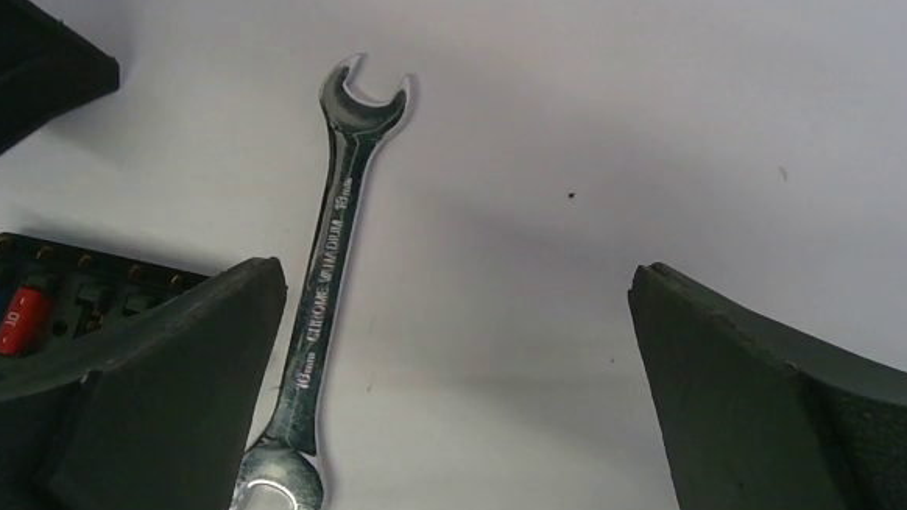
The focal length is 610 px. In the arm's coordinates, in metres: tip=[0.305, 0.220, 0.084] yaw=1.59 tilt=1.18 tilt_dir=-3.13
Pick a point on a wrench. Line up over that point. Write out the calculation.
Wrench: pixel (282, 460)
Where the gripper would land: (452, 311)
Gap right in the picture: about -0.055 m
Gap up in the picture: about -0.049 m
Picture right, in the arm's axes = (cos(yaw), sin(yaw)) = (cos(1.59), sin(1.59)) = (-0.019, 1.000)
Picture up, in the arm's axes = (-sin(yaw), cos(yaw)) = (-1.000, -0.019)
Move = gap right * picture right + gap up * picture up = -0.055 * (-0.019, 1.000) + (-0.049) * (-1.000, -0.019) = (0.050, -0.054) m
Goal = tip + move = (0.305, 0.220) + (0.050, -0.054) = (0.355, 0.166) m
Distance to move = sqrt(0.050^2 + (-0.054)^2) = 0.074 m
Lined up before moving (within 0.02 m)? 0.074 >= 0.02, so no
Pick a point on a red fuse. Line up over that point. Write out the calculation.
Red fuse: pixel (30, 306)
Where the gripper would land: (452, 311)
Gap right in the picture: about -0.125 m
Gap up in the picture: about -0.004 m
Picture right, in the arm's axes = (cos(yaw), sin(yaw)) = (cos(1.59), sin(1.59)) = (-0.019, 1.000)
Picture up, in the arm's axes = (-sin(yaw), cos(yaw)) = (-1.000, -0.019)
Move = gap right * picture right + gap up * picture up = -0.125 * (-0.019, 1.000) + (-0.004) * (-1.000, -0.019) = (0.006, -0.125) m
Goal = tip + move = (0.305, 0.220) + (0.006, -0.125) = (0.311, 0.095) m
Distance to move = sqrt(0.006^2 + (-0.125)^2) = 0.125 m
Lined up before moving (within 0.02 m)? 0.125 >= 0.02, so no
